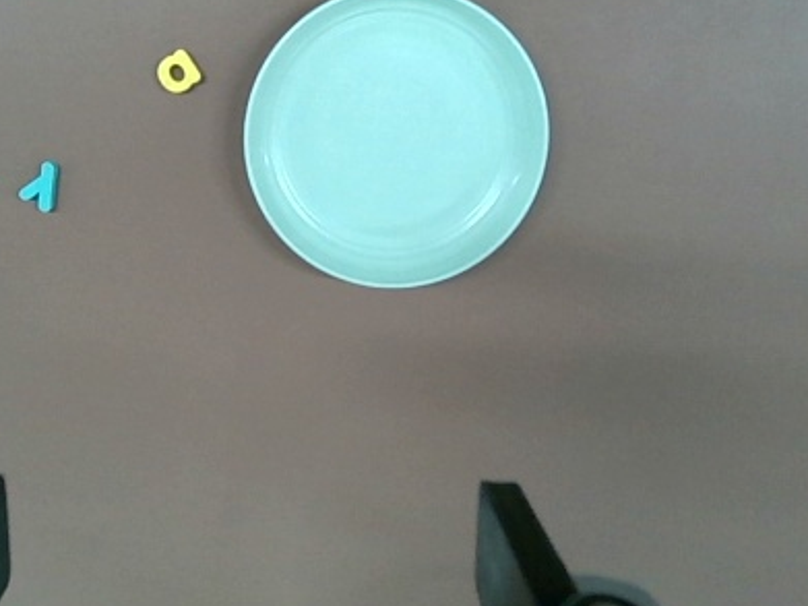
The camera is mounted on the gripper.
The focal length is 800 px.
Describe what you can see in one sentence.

A round pale turquoise plate lies on a plain greyish-brown surface, with a small yellow letter and a small blue character to its left and dark gripper parts at the bottom edge of the view.

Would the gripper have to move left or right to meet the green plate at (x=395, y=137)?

Right.

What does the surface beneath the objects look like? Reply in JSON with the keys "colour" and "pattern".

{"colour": "greyish brown", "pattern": "plain"}

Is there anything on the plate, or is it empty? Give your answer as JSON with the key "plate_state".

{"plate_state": "empty"}

